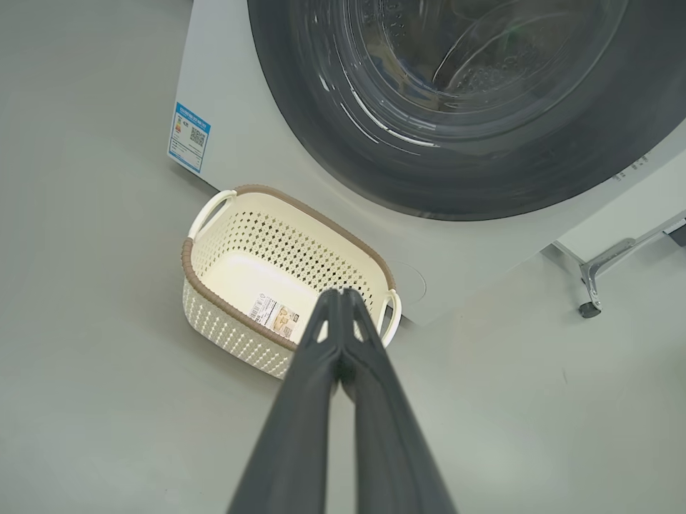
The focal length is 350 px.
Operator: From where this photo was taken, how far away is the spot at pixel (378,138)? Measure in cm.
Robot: 45.2 cm
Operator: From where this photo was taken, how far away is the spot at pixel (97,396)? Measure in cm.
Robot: 40.1 cm
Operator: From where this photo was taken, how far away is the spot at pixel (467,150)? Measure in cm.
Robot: 43.6 cm
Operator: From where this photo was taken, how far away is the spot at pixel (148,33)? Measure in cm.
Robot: 87.5 cm
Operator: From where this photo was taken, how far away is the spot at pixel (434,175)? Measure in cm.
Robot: 44.4 cm
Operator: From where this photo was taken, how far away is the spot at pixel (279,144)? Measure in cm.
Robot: 52.8 cm
